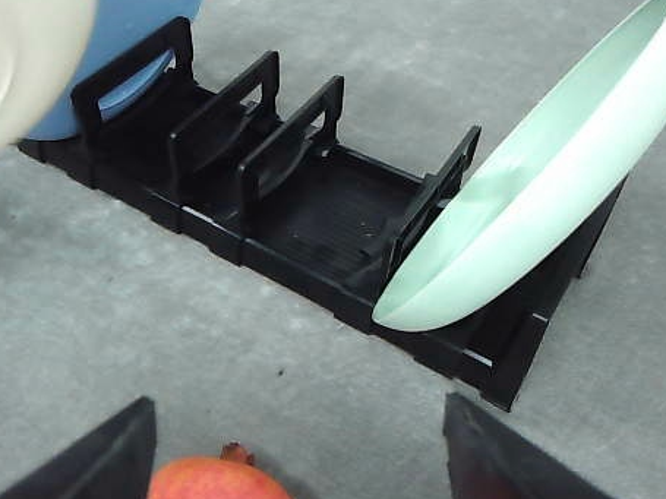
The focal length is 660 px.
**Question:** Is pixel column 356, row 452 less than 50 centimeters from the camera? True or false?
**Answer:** True.

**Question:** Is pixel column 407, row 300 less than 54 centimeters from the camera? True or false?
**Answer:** True.

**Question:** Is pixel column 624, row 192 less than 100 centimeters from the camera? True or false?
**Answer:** True.

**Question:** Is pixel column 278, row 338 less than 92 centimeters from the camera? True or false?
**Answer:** True.

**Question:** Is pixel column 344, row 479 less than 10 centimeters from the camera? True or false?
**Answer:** False.

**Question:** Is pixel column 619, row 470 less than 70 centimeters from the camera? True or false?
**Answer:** True.

